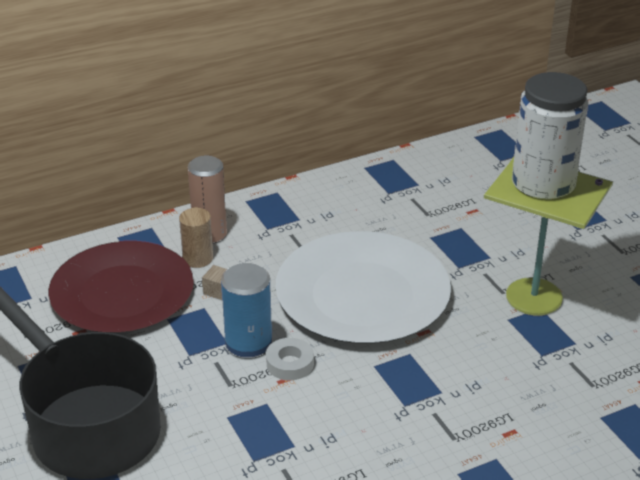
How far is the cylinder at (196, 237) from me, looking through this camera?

Roughly 182 cm.

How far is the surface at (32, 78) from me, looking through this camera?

Roughly 205 cm.

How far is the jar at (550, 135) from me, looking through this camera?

Roughly 159 cm.

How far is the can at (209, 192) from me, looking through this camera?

Roughly 184 cm.

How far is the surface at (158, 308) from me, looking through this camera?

Roughly 176 cm.

